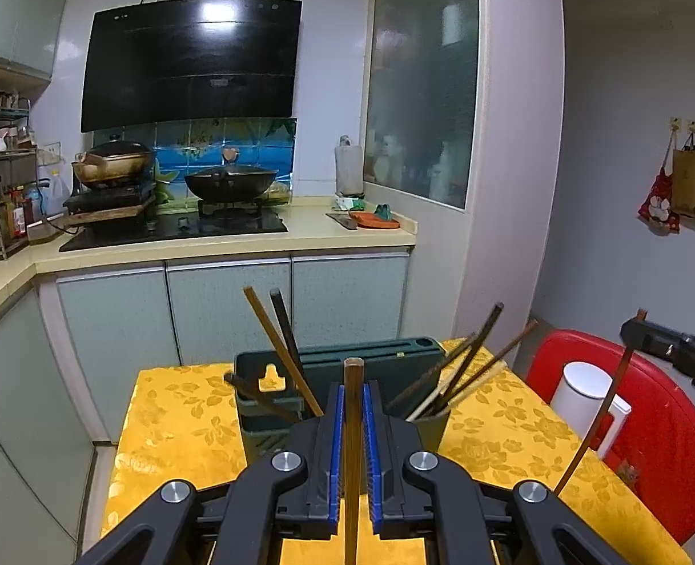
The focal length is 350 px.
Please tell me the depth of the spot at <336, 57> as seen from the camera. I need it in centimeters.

approx. 132.8 cm

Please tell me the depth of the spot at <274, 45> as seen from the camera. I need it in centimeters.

approx. 111.8 cm

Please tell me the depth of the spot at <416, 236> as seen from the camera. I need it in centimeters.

approx. 110.4 cm

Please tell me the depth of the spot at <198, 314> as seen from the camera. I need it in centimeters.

approx. 96.9 cm

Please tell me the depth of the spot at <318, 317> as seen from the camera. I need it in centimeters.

approx. 110.6 cm

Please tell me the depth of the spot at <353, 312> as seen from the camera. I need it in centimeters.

approx. 114.3 cm

